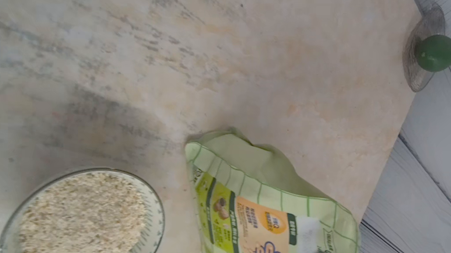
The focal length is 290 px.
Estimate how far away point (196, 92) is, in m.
0.326
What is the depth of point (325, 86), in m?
0.470
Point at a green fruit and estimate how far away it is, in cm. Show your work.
Position in the image: (437, 47)
Edges: (431, 35), (442, 70)
Size in the image = √((442 − 431)² + (70 − 35)²) = 37 px
Actual size ≈ 6.8 cm
Distance = focal length × actual size / size in the image = 290 × 6.8 / 37 = 53.3 cm
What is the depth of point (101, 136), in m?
0.277
